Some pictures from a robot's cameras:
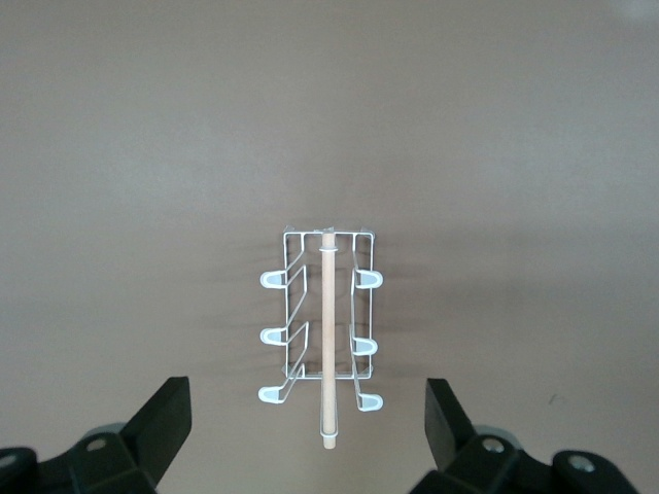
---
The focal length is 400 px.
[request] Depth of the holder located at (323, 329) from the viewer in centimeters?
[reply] 44.1 cm
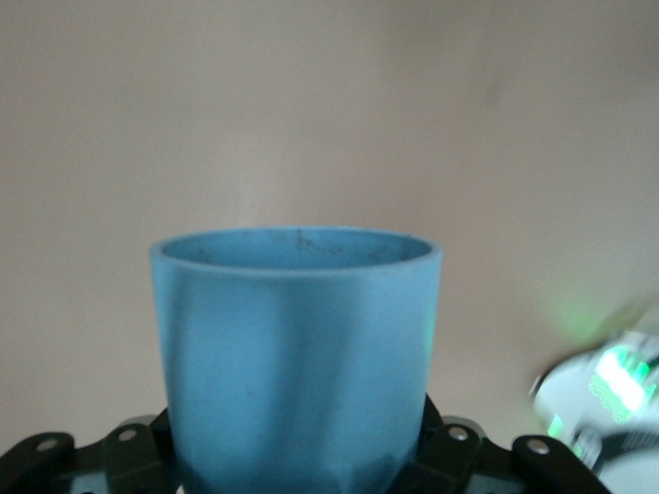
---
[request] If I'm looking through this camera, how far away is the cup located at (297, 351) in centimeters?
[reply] 7.5 cm
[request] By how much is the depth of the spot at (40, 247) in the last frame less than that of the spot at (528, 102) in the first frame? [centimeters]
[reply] 8.6 cm
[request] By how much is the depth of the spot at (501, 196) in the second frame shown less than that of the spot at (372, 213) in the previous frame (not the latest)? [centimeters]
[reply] 13.7 cm
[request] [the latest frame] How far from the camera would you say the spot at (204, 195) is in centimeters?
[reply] 45.4 cm
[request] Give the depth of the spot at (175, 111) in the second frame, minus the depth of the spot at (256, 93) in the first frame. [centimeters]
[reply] -17.0 cm
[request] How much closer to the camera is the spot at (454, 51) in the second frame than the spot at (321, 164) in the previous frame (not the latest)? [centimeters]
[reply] 20.9 cm
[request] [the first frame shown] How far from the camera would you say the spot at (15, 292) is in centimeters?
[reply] 61.0 cm
